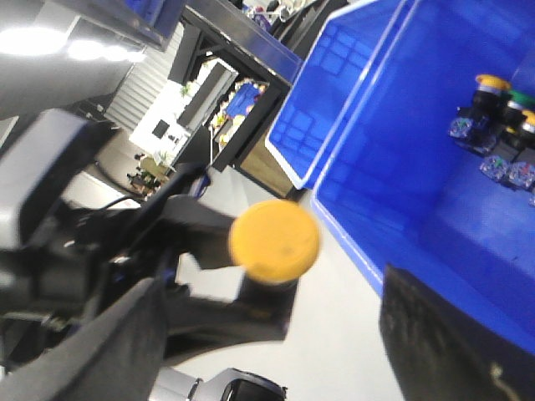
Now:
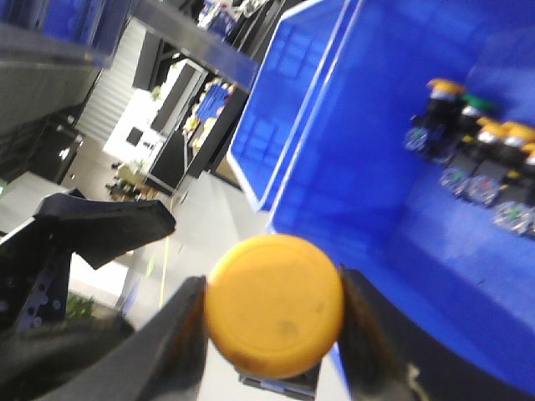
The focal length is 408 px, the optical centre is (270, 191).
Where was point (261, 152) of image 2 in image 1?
[297, 142]
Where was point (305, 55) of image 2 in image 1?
[349, 54]
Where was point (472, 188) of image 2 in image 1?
[512, 173]
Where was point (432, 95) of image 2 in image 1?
[479, 88]
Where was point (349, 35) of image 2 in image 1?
[405, 29]
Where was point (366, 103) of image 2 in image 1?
[415, 93]
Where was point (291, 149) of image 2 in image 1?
[338, 131]
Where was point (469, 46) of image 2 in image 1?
[515, 47]
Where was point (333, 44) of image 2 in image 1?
[387, 38]
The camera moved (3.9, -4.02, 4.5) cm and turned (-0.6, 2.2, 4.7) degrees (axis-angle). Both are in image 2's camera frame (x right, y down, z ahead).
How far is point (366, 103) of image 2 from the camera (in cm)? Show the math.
Same point in image 1: (415, 93)
Lens distortion: small
Without the rotation = (415, 93) rotated by (0.6, -2.2, -4.7) degrees = (389, 79)
Shift in y = 79 − 103 = -24 px
Pixels from centre = 79 − 191 = -112 px
Depth = (focal length × move down − pixels from centre × move ahead) / shift = (408 × (-4.02) − (-112) × 4.5) / (-24) = (-1640.16 − (-504)) / (-24) = -1136.16 / (-24) = 47.3 cm
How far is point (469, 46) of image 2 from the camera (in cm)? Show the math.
Same point in image 1: (515, 47)
Lens distortion: small
Without the rotation = (515, 47) rotated by (0.6, -2.2, -4.7) degrees = (483, 27)
Shift in y = 27 − 46 = -19 px
Pixels from centre = 27 − 191 = -164 px
Depth = (focal length × move down − pixels from centre × move ahead) / shift = (408 × (-4.02) − (-164) × 4.5) / (-19) = (-1640.16 − (-738)) / (-19) = -902.16 / (-19) = 47.5 cm
